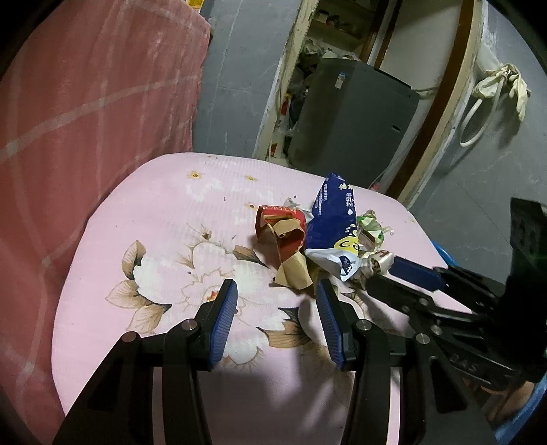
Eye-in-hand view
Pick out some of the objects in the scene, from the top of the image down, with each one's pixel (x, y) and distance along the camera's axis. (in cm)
- gray washing machine: [355, 116], 90.2 cm
- red crumpled paper packaging: [285, 226], 14.7 cm
- green crumpled wrapper: [371, 234], 18.5 cm
- blue snack wrapper: [331, 240], 15.4 cm

